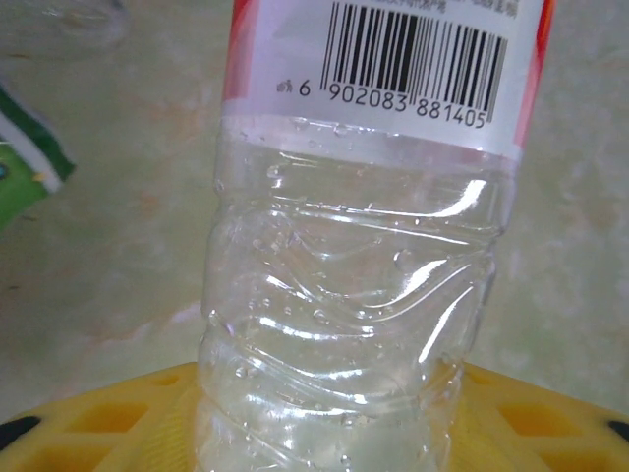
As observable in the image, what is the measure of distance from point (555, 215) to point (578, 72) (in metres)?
0.15

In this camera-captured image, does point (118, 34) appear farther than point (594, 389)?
No

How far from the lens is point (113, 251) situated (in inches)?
7.08

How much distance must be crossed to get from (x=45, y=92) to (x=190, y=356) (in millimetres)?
143

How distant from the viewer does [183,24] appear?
0.707ft

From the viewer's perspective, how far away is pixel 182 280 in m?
0.19

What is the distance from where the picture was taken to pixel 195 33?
217mm

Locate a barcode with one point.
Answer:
(419, 48)

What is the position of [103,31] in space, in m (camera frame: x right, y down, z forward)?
(-0.109, -0.106, 0.198)

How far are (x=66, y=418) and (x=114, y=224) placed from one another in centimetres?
13.6

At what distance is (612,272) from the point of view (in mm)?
309

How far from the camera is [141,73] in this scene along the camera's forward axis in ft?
0.66

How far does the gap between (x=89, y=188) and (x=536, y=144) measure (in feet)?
1.03

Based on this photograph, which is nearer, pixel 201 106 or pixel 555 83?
pixel 201 106

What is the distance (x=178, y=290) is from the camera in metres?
0.19

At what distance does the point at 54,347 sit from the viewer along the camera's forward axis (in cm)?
16.4

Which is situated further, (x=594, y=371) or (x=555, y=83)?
(x=555, y=83)

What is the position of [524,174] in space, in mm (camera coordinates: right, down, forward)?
(161, -47, 294)
